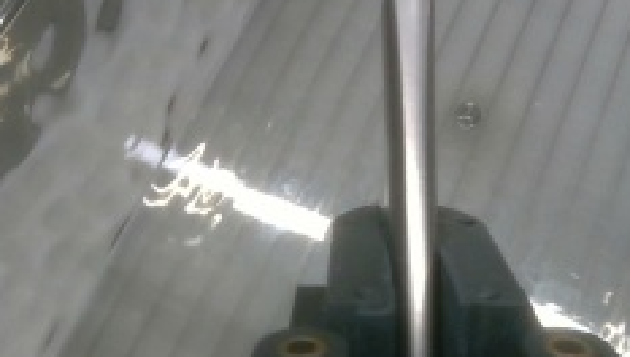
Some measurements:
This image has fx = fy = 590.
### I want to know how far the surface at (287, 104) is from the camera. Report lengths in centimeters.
approx. 18.0 centimeters

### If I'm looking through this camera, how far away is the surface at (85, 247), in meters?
approx. 0.169 meters

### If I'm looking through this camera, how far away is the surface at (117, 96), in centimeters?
approx. 18.4 centimeters

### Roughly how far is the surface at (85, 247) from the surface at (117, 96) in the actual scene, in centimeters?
approx. 4.7 centimeters

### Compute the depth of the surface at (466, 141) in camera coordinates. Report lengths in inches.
approx. 6.7 inches

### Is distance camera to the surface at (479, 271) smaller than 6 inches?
yes

